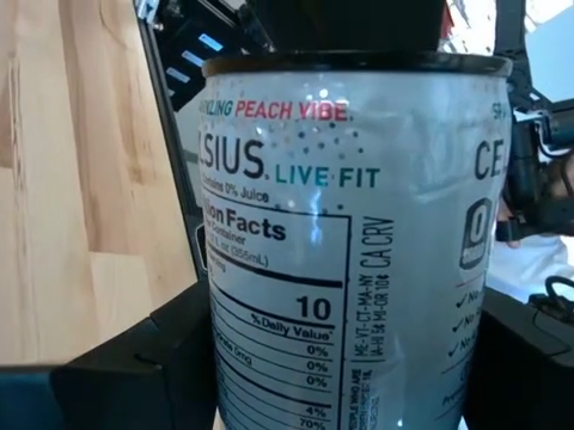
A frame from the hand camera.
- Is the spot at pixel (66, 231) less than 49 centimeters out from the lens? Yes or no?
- Yes
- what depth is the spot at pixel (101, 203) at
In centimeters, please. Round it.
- Approx. 30 centimeters
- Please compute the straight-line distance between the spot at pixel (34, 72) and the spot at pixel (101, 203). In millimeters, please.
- Approx. 120 millimeters
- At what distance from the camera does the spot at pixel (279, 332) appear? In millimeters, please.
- Approx. 64 millimeters
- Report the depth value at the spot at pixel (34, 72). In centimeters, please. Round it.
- Approx. 31 centimeters
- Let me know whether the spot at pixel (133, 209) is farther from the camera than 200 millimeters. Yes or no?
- Yes
